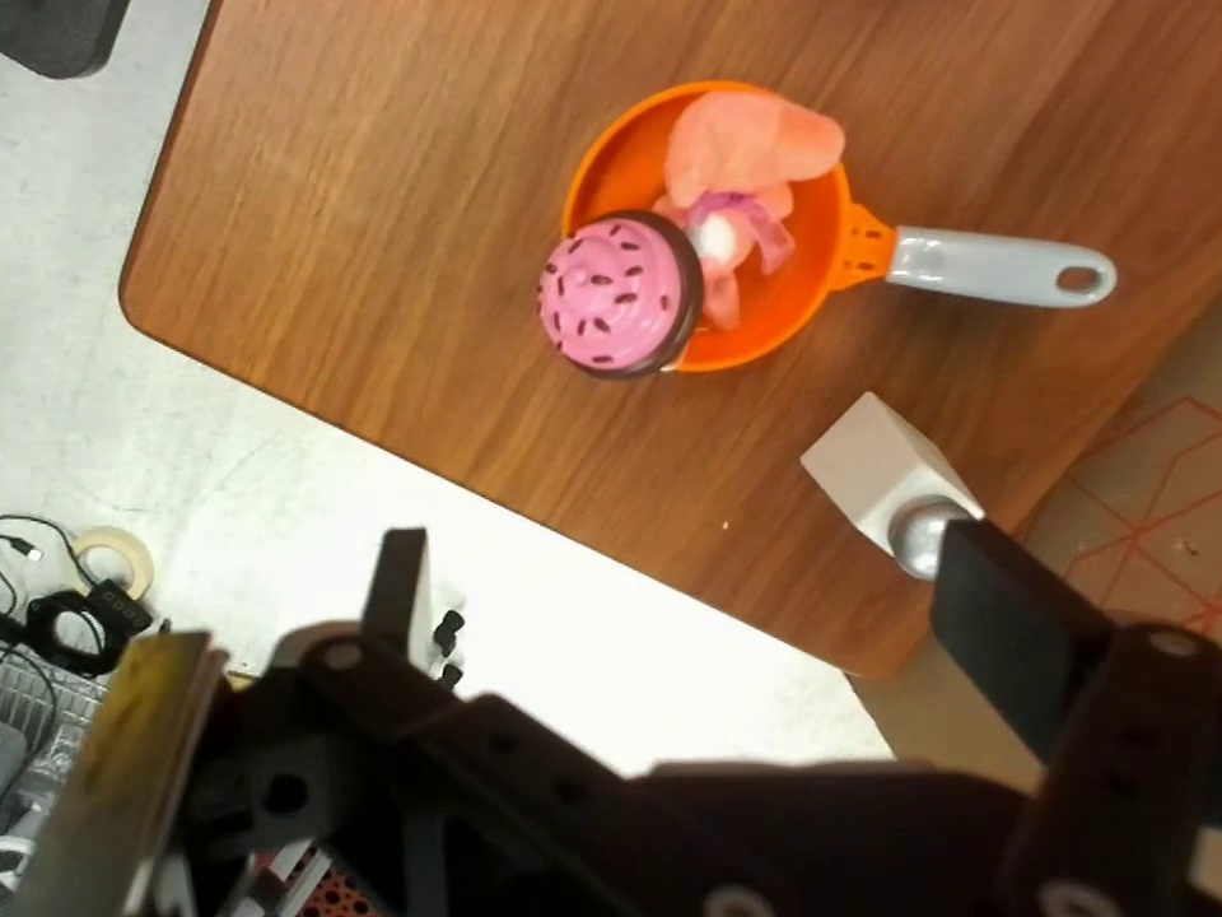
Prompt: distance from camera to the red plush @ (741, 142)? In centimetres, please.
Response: 26.2

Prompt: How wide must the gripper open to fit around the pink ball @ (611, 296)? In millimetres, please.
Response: 46

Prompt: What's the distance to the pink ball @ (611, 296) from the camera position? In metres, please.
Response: 0.255

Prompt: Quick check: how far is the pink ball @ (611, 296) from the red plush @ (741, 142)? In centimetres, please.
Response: 5.8

